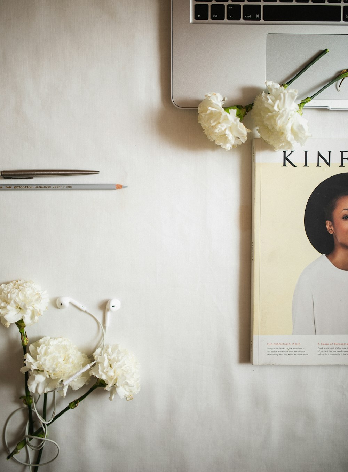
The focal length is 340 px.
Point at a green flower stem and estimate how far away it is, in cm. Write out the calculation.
Location: (26, 377)
Endpoints: (21, 319), (30, 433)
Size in the image = √((30 - 21)² + (433 - 319)²) = 114 px
Physical size ≈ 13.2 cm
Distance = focal length · physical size / size in the image = 340 · 13.2 / 114 = 39.4 cm
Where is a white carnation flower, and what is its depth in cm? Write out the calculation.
Location: (54, 365)
Endpoints: (21, 368), (88, 363)
Size in the image = √((88 - 21)² + (368 - 363)²) = 67 px
Physical size ≈ 7.4 cm
Distance = focal length · physical size / size in the image = 340 · 7.4 / 67 = 37.6 cm
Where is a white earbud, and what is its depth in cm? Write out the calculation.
Location: (67, 301)
Endpoints: (56, 300), (86, 308)
Size in the image = √((86 - 56)² + (308 - 300)²) = 31 px
Physical size ≈ 3.6 cm
Distance = focal length · physical size / size in the image = 340 · 3.6 / 31 = 39.5 cm
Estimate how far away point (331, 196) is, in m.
0.396
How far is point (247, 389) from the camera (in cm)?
41.1
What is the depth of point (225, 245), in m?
0.404
